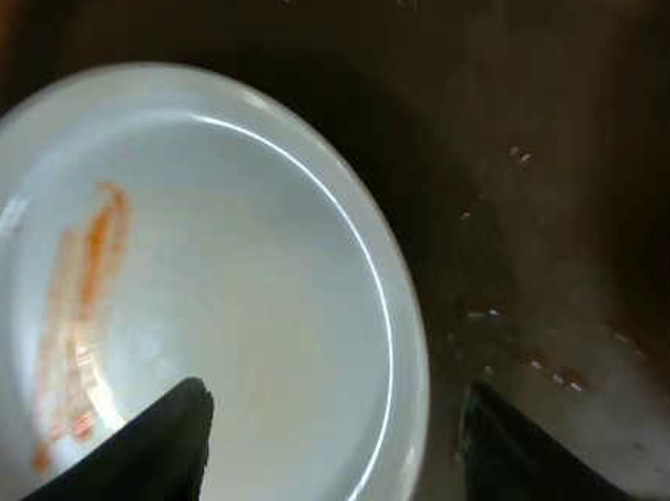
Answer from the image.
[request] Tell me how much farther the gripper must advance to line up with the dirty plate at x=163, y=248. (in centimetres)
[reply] About 9.0 centimetres.
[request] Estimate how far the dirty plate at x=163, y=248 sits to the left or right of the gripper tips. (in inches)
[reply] 2.5 inches left.
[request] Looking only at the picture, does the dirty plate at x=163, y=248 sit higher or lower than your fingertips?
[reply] Higher.
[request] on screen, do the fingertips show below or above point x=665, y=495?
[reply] Above.
